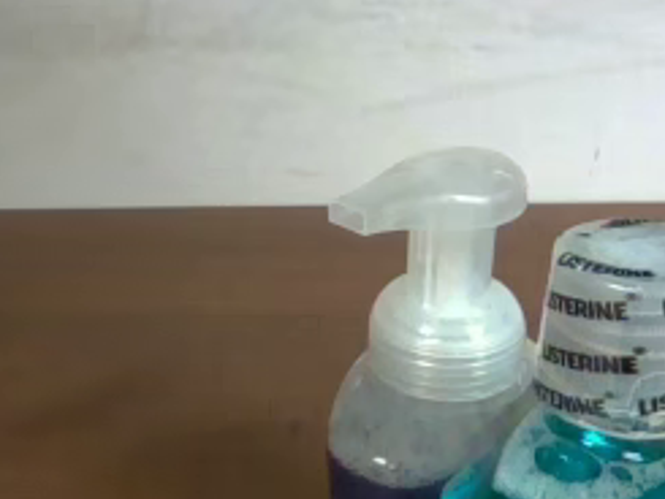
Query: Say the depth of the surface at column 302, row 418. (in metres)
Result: 0.415
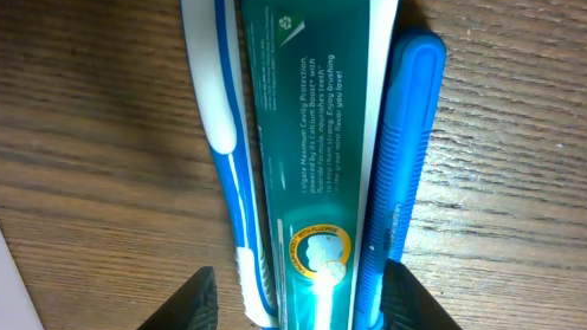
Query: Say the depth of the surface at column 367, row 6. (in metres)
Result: 0.071
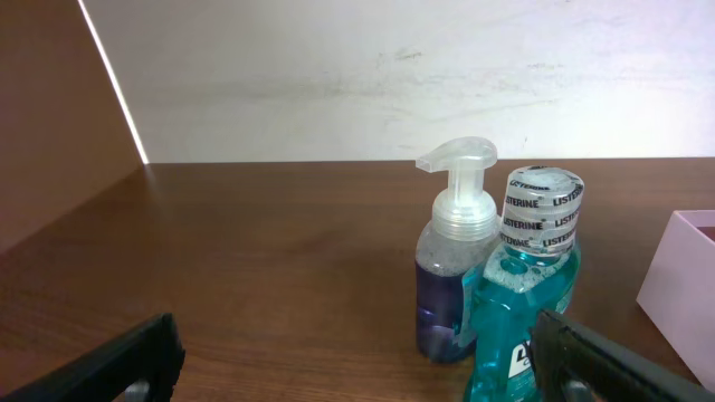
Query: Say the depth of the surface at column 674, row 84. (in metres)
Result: 0.504
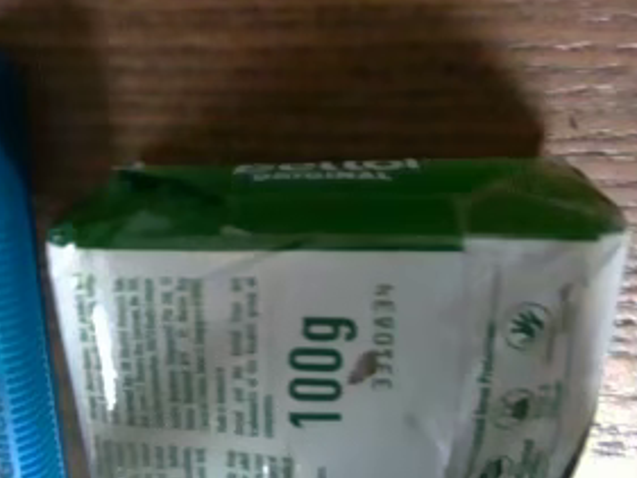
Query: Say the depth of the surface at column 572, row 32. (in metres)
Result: 0.087
